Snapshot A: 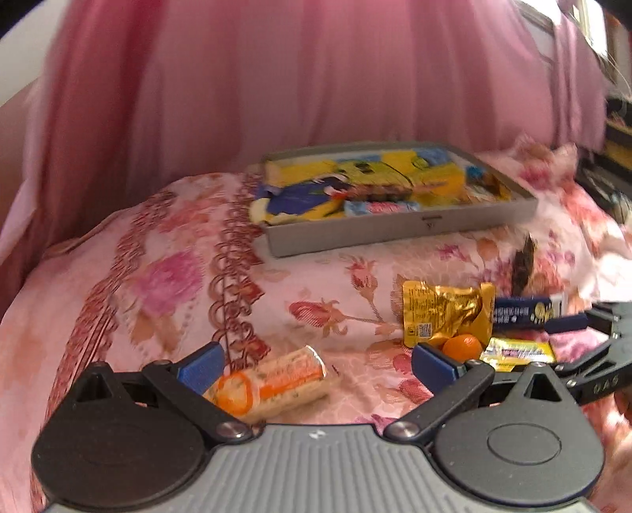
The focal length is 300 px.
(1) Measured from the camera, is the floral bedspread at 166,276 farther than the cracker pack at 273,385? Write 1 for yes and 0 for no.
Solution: 1
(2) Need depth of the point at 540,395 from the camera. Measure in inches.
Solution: About 2.9 inches.
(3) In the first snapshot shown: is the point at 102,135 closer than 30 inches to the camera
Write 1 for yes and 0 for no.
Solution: 1
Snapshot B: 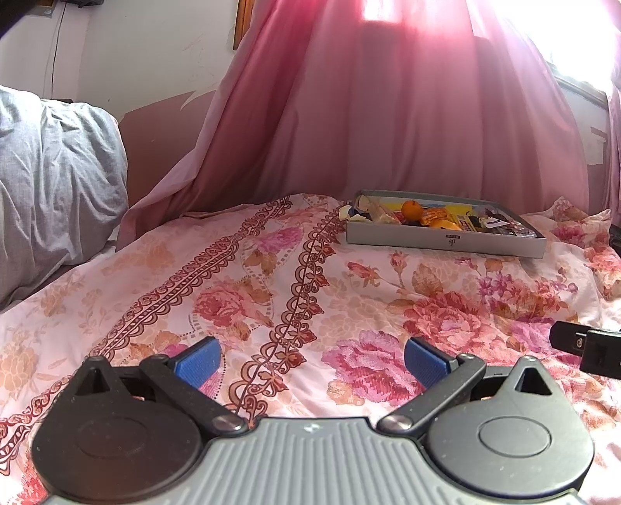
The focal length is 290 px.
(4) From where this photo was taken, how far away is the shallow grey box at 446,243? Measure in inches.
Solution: The depth is 16.1 inches.
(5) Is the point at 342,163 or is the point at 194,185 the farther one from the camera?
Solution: The point at 342,163.
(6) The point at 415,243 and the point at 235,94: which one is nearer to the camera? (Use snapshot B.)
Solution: The point at 415,243 is closer to the camera.
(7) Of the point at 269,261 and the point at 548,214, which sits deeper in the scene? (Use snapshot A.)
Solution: The point at 548,214 sits farther back.
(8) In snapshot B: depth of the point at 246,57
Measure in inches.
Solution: About 19.0 inches.
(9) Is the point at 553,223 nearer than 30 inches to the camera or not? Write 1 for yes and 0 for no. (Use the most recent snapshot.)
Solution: 1
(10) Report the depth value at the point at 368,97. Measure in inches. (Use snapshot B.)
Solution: About 25.9 inches.
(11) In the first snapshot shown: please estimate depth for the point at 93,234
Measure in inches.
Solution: Roughly 14.5 inches.
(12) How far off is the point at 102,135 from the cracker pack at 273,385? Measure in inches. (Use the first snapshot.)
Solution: ~19.5 inches
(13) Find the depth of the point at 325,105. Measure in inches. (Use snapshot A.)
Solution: Estimated at 20.7 inches.
